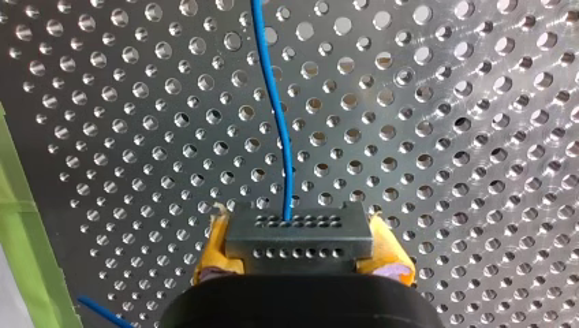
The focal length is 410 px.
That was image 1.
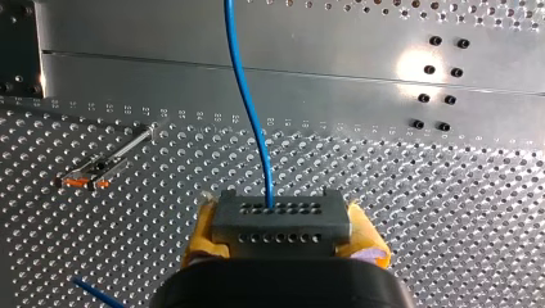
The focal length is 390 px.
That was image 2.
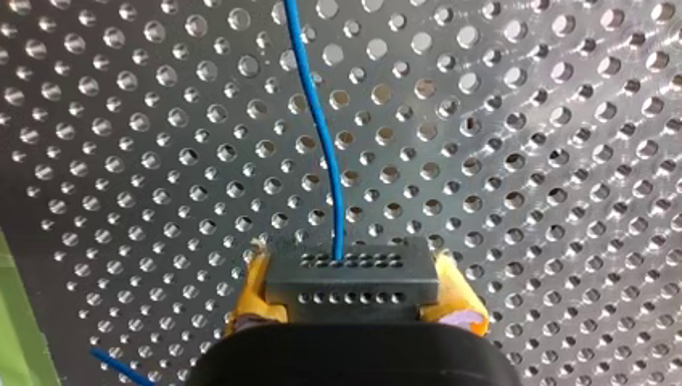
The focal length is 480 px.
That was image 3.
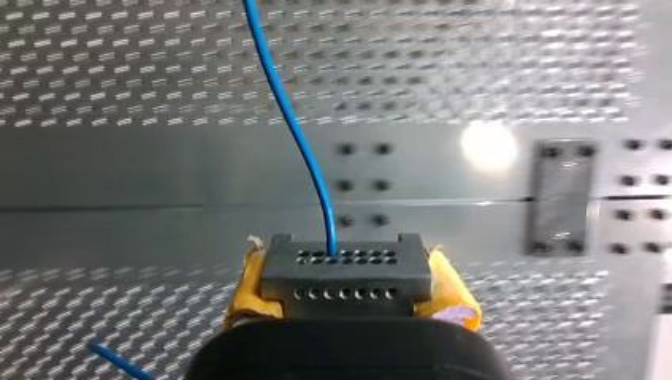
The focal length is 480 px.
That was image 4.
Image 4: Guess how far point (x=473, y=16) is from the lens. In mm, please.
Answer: Looks like 379 millimeters.
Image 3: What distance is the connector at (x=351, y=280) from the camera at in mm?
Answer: 115 millimeters or so.
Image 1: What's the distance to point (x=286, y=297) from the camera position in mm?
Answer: Point (x=286, y=297) sits about 77 millimeters away.
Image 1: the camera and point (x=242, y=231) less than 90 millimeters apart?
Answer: No
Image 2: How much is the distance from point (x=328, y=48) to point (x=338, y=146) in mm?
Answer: About 112 millimeters.
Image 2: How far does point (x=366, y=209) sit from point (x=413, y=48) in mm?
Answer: 193 millimeters or so.
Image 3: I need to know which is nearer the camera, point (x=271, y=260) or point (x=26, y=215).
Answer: It looks like point (x=271, y=260) is nearer.
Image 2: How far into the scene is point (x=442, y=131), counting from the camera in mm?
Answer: Estimated at 443 millimeters.
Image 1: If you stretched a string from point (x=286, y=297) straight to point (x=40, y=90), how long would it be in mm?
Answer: Roughly 240 millimeters in a straight line.
